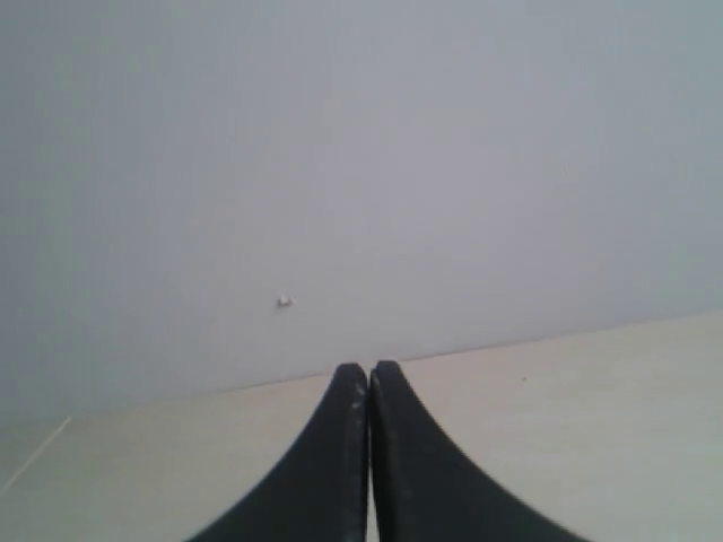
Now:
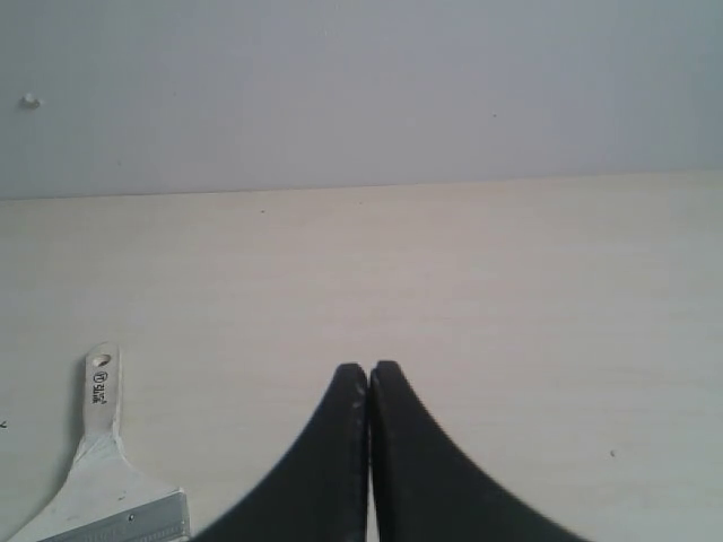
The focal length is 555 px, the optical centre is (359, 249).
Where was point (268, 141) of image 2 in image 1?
[518, 297]
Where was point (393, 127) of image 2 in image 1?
[667, 258]
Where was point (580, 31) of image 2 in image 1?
out of view
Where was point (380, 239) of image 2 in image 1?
[694, 414]
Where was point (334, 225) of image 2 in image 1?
[626, 392]
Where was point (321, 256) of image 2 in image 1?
[627, 449]
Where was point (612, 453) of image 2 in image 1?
out of view
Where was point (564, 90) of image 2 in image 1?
out of view
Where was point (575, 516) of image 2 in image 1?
out of view
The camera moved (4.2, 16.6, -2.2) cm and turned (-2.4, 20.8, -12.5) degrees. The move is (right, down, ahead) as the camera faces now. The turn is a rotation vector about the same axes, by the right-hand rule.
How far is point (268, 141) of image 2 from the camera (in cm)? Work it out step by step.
Same point in image 1: (518, 297)
Lens distortion: small
Without the rotation = (518, 297) rotated by (2.4, -20.8, 12.5) degrees = (303, 283)
Shift in y = 283 - 141 = 142 px
Pixels from centre = 283 - 249 = 34 px
Depth = (focal length * move down - pixels from centre * move ahead) / shift = (555 * 16.6 - 34 * (-2.2)) / 142 = (9213 - (-74.8)) / 142 = 9287.8 / 142 = 65.4 cm
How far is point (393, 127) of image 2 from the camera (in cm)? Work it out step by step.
Same point in image 1: (667, 258)
Lens distortion: small
Without the rotation = (667, 258) rotated by (2.4, -20.8, 12.5) degrees = (435, 273)
Shift in y = 273 - 127 = 146 px
Pixels from centre = 273 - 249 = 24 px
Depth = (focal length * move down - pixels from centre * move ahead) / shift = (555 * 16.6 - 24 * (-2.2)) / 146 = (9213 - (-52.8)) / 146 = 9265.8 / 146 = 63.5 cm
